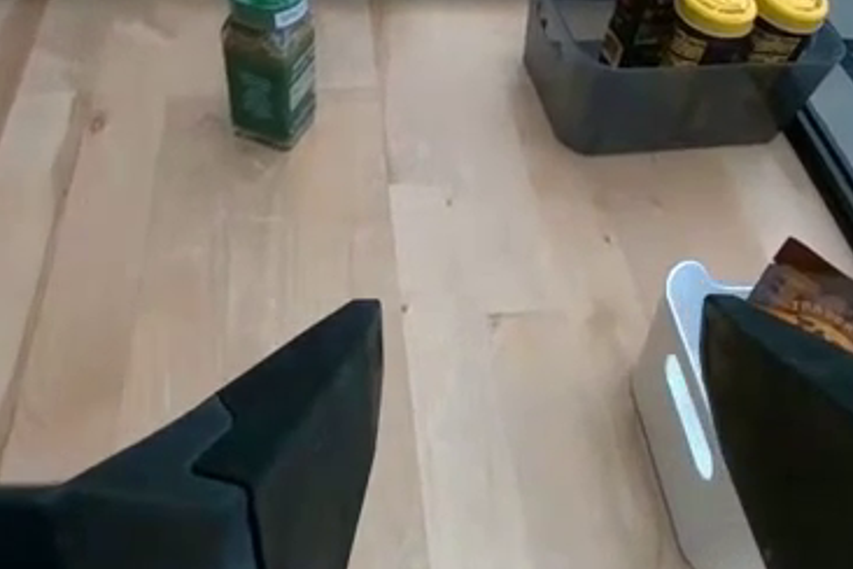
Operator: Which is more near to the fingers, the dark grey tray seen at 635,110 or the packet seen at 805,290?
Robot: the packet
Operator: Side offset from my fingertips to the green-lidded jar seen at 266,29?
Robot: 4.8 inches left
Operator: Estimate the camera's range to the green-lidded jar seen at 266,29.
Robot: 16.5 inches
